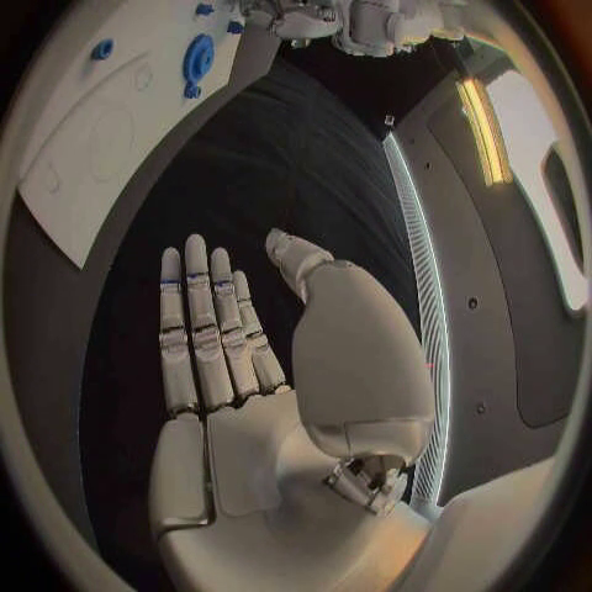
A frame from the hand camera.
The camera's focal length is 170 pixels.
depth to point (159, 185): 20 cm.
